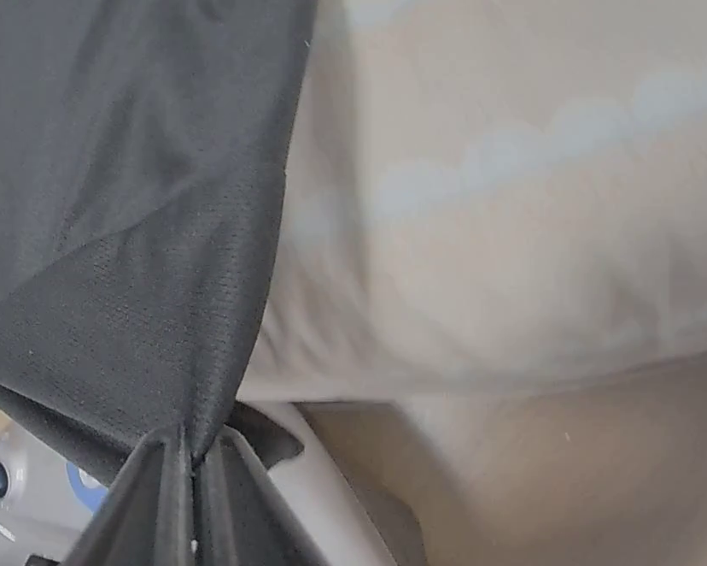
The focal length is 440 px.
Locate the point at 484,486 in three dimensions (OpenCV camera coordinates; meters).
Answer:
(0.154, 0.222, 0.503)

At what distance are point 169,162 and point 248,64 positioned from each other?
0.048 m

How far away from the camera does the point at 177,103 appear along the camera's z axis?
0.501 ft

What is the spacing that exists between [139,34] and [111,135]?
5.5 centimetres

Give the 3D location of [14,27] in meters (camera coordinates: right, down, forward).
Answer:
(-0.224, -0.177, 0.210)

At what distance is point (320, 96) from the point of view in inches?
6.05

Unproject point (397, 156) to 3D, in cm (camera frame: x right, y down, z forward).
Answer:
(1.6, -4.0, 14.6)

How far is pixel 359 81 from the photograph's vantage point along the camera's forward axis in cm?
15.3

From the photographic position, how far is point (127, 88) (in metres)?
0.162

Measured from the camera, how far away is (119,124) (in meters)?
0.160

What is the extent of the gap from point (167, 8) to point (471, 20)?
134mm

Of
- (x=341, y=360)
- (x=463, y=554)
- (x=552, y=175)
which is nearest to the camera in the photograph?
(x=552, y=175)

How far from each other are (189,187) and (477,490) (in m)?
0.490

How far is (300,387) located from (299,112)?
105 millimetres

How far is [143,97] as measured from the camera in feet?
0.521

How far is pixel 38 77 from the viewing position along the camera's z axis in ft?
0.619

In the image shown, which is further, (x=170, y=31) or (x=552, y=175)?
(x=170, y=31)

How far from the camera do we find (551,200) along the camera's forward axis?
0.438ft

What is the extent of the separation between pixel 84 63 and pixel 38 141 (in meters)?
0.048

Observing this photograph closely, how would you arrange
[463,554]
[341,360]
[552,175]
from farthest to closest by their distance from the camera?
[463,554] → [341,360] → [552,175]

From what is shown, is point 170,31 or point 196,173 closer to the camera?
point 196,173

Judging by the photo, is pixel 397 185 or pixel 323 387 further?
pixel 323 387

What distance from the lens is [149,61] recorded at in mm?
162
